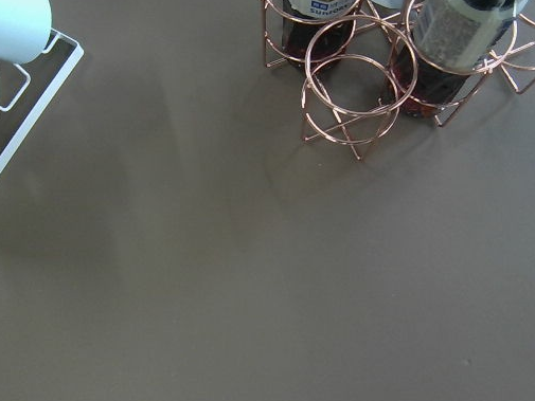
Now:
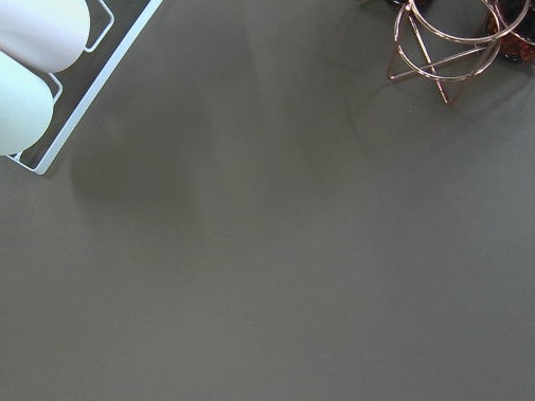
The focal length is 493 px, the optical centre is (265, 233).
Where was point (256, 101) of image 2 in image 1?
[174, 156]
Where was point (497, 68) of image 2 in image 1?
[402, 121]
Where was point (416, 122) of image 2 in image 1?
[327, 174]
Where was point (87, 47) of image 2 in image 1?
[2, 106]
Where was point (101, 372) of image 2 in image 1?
out of view
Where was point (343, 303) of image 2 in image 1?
[263, 353]
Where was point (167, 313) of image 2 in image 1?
[89, 372]
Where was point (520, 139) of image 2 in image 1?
[423, 189]
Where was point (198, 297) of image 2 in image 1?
[120, 355]
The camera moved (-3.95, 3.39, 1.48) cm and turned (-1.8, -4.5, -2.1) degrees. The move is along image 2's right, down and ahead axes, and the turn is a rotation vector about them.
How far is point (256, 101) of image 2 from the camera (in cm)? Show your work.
Match in image 1: (174, 156)
Lens distortion: small
Without the rotation = (174, 156) rotated by (1.8, 4.5, 2.1) degrees = (216, 138)
Disparity in x = 216 − 256 = -40 px
Pixels from centre = 216 − 265 = -49 px
Depth = (focal length × move right − pixels from centre × move ahead) ÷ disparity = (493 × (-3.95) − (-49) × 1.48) ÷ (-40) = (-1947.35 − (-72.52)) ÷ (-40) = -1874.83 ÷ (-40) = 46.9 cm
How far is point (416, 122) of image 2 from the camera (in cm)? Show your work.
Match in image 1: (327, 174)
Lens distortion: small
Without the rotation = (327, 174) rotated by (1.8, 4.5, 2.1) degrees = (370, 160)
Disparity in x = 370 − 416 = -46 px
Pixels from centre = 370 − 265 = 105 px
Depth = (focal length × move right − pixels from centre × move ahead) ÷ disparity = (493 × (-3.95) − 105 × 1.48) ÷ (-46) = (-1947.35 − 155.4) ÷ (-46) = -2102.75 ÷ (-46) = 45.7 cm
